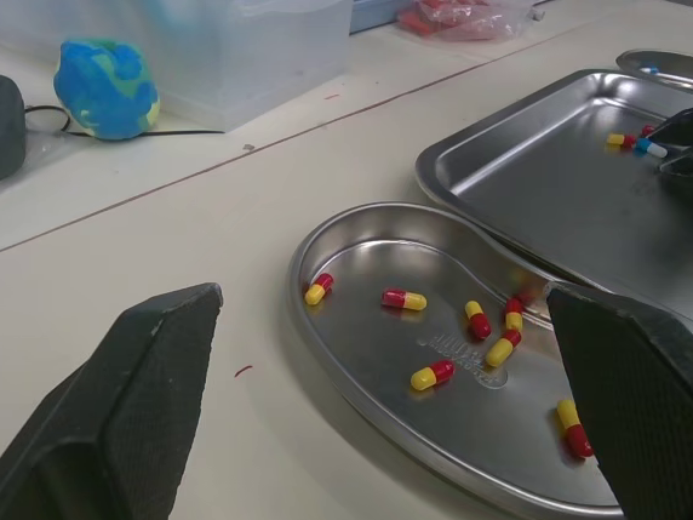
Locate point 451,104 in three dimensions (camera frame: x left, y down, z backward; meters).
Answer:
(-0.088, -0.130, -0.398)

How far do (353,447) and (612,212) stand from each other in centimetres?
22.8

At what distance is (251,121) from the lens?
13.93 inches

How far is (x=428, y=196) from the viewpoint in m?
0.289

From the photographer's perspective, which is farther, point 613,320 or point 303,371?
point 303,371

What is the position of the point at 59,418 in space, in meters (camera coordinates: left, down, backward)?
(0.035, 0.019, -0.057)

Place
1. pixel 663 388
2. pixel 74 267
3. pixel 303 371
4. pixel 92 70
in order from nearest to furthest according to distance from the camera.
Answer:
pixel 663 388 → pixel 303 371 → pixel 74 267 → pixel 92 70

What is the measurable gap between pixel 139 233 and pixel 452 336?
168 mm

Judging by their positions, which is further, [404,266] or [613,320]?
[404,266]

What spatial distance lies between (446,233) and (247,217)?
10.8 centimetres

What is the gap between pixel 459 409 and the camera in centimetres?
18.7

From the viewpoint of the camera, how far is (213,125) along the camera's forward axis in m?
0.337

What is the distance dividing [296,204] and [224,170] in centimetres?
5.9

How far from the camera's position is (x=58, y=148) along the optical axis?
308mm

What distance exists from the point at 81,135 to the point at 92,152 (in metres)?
0.025

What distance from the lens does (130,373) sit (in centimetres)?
6.2

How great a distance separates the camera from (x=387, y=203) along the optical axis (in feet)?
0.814

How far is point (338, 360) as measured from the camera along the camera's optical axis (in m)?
0.173

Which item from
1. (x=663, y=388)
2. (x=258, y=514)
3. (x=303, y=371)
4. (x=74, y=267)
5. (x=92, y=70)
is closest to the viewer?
(x=663, y=388)

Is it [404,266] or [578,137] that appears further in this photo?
[578,137]

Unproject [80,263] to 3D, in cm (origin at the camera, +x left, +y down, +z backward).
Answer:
(13.0, 0.2, -23.0)

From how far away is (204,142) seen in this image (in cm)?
32.6

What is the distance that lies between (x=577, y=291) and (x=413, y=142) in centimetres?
27.2
